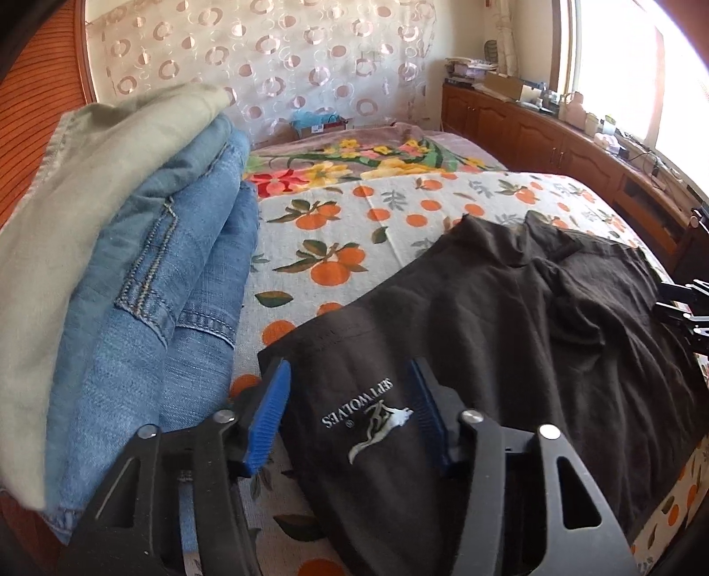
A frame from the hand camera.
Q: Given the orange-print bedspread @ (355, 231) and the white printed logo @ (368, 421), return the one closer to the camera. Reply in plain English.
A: The white printed logo is closer to the camera.
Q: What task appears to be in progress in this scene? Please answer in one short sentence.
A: A gripper appears to be folding laundry on a bed.
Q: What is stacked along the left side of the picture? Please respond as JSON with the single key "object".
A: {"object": "folded jeans and trousers"}
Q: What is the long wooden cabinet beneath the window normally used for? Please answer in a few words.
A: Storing household items
